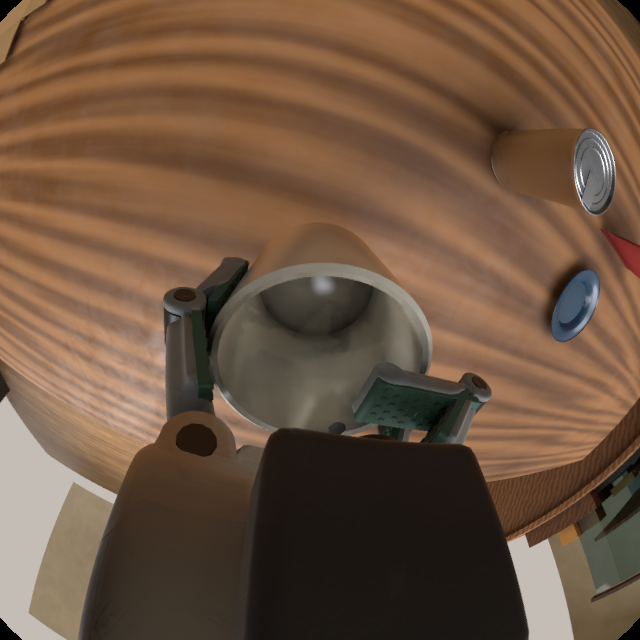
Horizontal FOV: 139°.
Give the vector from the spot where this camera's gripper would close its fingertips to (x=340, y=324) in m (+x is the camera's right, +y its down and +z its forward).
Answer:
(0.020, -0.004, 0.041)

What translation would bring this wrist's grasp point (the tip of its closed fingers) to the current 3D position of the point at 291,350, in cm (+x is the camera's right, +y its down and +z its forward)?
(-1.2, 1.2, 2.5)

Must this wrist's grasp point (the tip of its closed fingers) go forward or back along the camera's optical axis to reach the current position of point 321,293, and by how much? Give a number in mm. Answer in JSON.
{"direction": "forward", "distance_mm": 28}

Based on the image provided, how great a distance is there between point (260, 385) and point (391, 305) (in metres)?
0.075

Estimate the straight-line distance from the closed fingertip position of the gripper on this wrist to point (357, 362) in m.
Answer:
0.033

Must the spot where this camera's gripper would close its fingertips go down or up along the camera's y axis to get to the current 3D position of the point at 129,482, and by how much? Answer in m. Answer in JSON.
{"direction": "down", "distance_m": 0.021}

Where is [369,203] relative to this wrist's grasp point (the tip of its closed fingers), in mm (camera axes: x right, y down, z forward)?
(46, -102, 63)

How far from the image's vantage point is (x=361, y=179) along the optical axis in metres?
0.188

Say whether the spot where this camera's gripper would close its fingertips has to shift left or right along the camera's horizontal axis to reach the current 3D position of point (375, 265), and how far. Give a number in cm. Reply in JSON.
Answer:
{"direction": "right", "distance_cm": 2.4}

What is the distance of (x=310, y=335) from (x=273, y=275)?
109mm

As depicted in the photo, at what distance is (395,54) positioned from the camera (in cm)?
12.8

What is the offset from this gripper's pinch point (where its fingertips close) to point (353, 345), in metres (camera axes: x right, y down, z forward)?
(0.026, 0.009, 0.023)

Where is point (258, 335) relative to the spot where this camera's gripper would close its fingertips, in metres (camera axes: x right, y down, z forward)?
(-0.028, 0.002, 0.008)

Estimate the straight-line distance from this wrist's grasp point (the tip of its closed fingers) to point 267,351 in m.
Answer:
0.027

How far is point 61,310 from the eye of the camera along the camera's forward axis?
245 millimetres

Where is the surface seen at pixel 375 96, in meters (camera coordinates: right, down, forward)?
(0.043, -0.175, 0.151)

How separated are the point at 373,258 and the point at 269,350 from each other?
0.081m

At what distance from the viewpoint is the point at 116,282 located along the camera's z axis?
22.9cm

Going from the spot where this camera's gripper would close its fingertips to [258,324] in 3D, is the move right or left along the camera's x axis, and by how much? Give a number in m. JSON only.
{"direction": "left", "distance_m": 0.030}

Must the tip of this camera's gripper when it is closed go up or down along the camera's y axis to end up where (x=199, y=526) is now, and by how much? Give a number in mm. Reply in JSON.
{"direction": "down", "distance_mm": 25}
